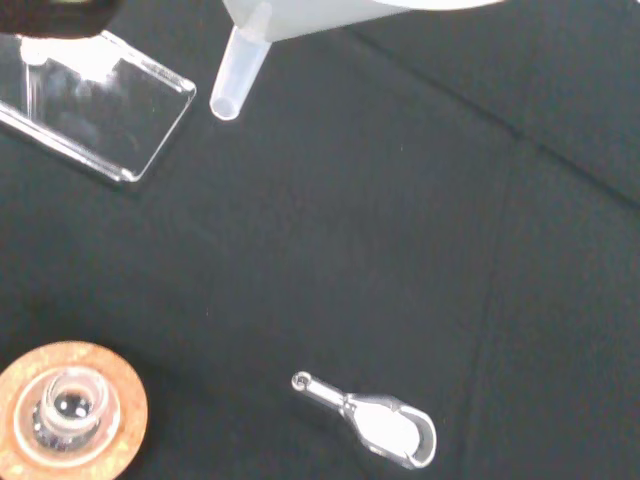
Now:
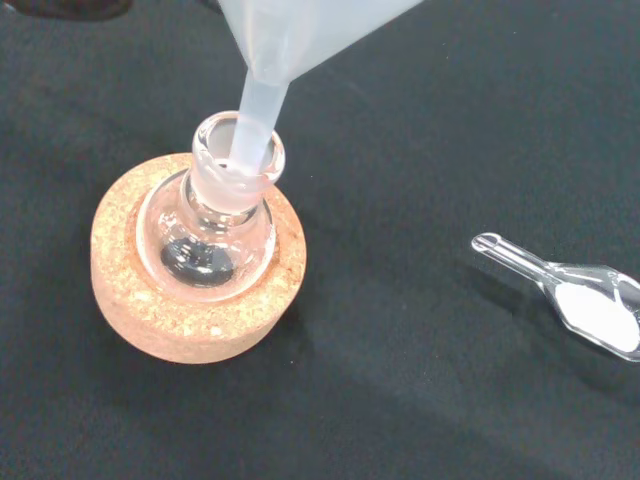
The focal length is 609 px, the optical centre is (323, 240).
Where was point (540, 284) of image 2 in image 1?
[342, 411]
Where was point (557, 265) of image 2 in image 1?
[353, 396]
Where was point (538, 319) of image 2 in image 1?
[340, 435]
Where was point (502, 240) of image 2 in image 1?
[312, 379]
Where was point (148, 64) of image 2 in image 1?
[38, 241]
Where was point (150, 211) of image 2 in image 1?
[24, 403]
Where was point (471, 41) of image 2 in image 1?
[321, 185]
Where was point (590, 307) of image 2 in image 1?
[379, 426]
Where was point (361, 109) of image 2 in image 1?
[218, 262]
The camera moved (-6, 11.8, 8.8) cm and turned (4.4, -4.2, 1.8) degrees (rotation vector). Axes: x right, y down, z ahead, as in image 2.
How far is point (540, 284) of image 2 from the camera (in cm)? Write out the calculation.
Same point in image 1: (342, 411)
Lens distortion: small
Without the rotation = (342, 411) rotated by (-4.4, 4.2, -1.8) degrees = (394, 462)
Disparity in y = 462 − 284 = 178 px
Pixels from centre = 462 − 240 = 222 px
Depth = (focal length × move down − pixels from centre × move ahead) / disparity = (609 × 11.8 − 222 × 8.8) / 178 = (7186.2 − 1953.6) / 178 = 5232.6 / 178 = 29.4 cm
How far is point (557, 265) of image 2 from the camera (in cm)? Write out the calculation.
Same point in image 1: (353, 396)
Lens distortion: small
Without the rotation = (353, 396) rotated by (-4.4, 4.2, -1.8) degrees = (405, 446)
Disparity in y = 446 − 265 = 181 px
Pixels from centre = 446 − 240 = 206 px
Depth = (focal length × move down − pixels from centre × move ahead) / disparity = (609 × 11.8 − 206 × 8.8) / 181 = (7186.2 − 1812.8) / 181 = 5373.4 / 181 = 29.7 cm
